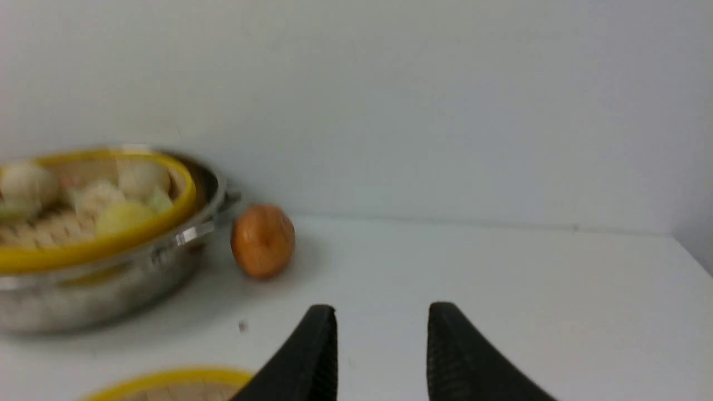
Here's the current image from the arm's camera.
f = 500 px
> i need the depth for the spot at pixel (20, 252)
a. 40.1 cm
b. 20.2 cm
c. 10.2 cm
a
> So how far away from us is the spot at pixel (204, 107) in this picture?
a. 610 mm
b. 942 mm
a
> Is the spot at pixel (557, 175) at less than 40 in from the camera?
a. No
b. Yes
b
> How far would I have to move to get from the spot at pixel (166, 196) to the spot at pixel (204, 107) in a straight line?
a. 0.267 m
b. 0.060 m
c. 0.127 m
c
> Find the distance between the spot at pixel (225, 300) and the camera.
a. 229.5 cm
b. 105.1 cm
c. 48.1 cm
c
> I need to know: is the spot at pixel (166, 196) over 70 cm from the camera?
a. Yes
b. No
b
